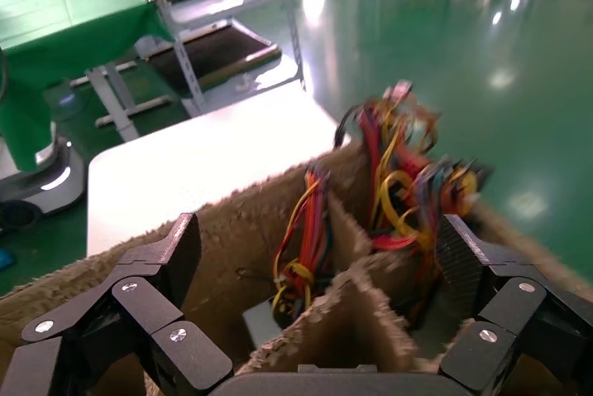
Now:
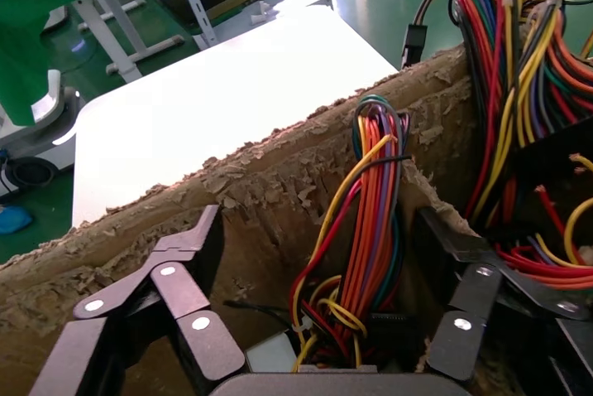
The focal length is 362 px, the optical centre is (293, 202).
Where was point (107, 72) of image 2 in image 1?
[96, 125]
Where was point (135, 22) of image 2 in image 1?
[126, 82]
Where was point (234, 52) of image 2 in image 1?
[224, 120]
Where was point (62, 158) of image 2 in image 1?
[48, 202]
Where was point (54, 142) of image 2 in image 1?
[43, 187]
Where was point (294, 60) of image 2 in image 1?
[272, 129]
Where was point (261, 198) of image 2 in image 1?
[256, 217]
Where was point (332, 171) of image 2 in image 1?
[293, 205]
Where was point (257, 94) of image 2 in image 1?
[242, 155]
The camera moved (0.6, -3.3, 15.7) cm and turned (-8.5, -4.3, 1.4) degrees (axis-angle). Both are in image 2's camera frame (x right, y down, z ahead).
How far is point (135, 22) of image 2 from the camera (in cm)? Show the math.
In image 1: (126, 82)
Lens distortion: small
With the camera's turn undone = (126, 82) rotated by (8.5, 4.3, -1.4) degrees = (145, 28)
Disparity in x = 145 - 135 = 10 px
Pixels from centre = 145 - 293 = -148 px
Depth = (focal length · move right - pixels from centre · move ahead) / disparity = (362 · 0.6 - (-148) · 15.7) / 10 = (217.2 - (-2323.6)) / 10 = 2540.8 / 10 = 254.1 cm
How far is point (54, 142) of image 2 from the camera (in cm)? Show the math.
In image 1: (43, 187)
Lens distortion: small
With the camera's turn undone = (43, 187) rotated by (8.5, 4.3, -1.4) degrees = (77, 140)
Disparity in x = 77 - 54 = 23 px
Pixels from centre = 77 - 293 = -216 px
Depth = (focal length · move right - pixels from centre · move ahead) / disparity = (362 · 0.6 - (-216) · 15.7) / 23 = (217.2 - (-3391.2)) / 23 = 3608.4 / 23 = 156.9 cm
